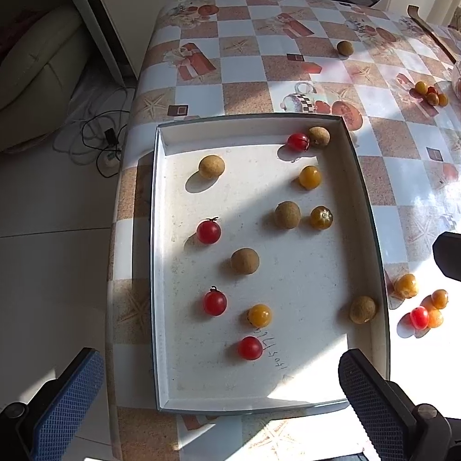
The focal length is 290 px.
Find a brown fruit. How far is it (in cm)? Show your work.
Position in the image: (245, 260)
Opposite edges: (230, 261), (259, 261)
Apparent span = 259 - 230 = 29 px
Real span ~ 2.6 cm
Distance from the camera = focal length * real span / apparent span = 290 * 2.6 / 29 = 26.0 cm
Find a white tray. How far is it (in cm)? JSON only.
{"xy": [309, 276], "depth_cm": 26.6}
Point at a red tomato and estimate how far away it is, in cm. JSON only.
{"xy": [250, 347], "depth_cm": 24.1}
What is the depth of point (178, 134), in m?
0.296
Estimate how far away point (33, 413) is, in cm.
6.3
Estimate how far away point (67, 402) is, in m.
0.077
